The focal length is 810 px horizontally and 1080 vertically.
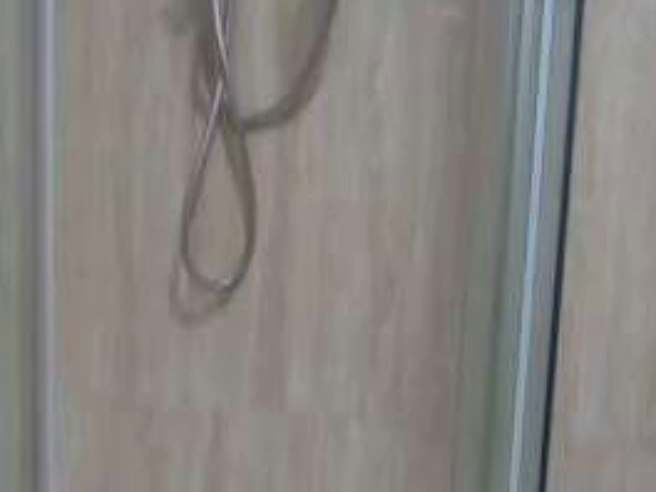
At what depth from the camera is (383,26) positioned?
1223mm

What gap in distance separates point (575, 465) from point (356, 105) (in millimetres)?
501

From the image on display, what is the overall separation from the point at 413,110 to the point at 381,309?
8.58 inches

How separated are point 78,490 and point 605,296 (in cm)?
81.6

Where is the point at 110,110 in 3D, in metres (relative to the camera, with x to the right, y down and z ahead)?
(-0.339, -0.156, 1.239)

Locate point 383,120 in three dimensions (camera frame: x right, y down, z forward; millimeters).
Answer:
(73, -133, 1217)

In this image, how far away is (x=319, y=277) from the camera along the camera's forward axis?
3.980ft

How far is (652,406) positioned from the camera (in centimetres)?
119.6

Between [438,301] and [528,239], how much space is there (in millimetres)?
393

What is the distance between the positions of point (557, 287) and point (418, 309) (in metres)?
0.361

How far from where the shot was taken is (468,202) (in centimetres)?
118.6

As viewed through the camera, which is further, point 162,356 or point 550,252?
point 162,356

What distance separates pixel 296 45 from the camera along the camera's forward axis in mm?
1228

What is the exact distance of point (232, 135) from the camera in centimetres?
122.8

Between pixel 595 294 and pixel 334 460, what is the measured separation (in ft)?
1.344

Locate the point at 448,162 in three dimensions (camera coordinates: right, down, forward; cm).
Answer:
(16.4, -8.6, 121.2)

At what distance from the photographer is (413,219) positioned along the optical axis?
1.210m

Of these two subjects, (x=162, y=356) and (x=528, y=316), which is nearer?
(x=528, y=316)

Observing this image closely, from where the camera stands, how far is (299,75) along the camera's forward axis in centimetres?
122.6

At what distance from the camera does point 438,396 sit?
1198 millimetres
